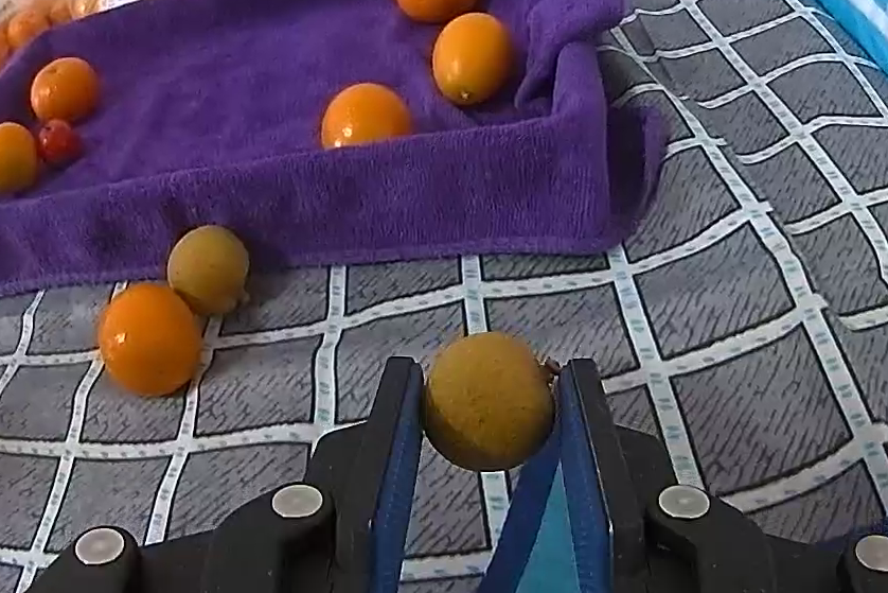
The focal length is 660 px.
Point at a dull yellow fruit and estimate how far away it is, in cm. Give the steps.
Position in the image: (486, 387)
Edges: (488, 332), (488, 470)
Apparent size = 470 − 332 = 138 px
Real size ≈ 2.5 cm
Distance = focal length × real size / apparent size = 660 × 2.5 / 138 = 12.0 cm
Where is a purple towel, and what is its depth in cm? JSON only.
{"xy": [222, 75], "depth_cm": 31.5}
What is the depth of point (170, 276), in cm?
18.3
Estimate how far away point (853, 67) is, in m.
0.226
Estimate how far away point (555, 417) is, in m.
0.115
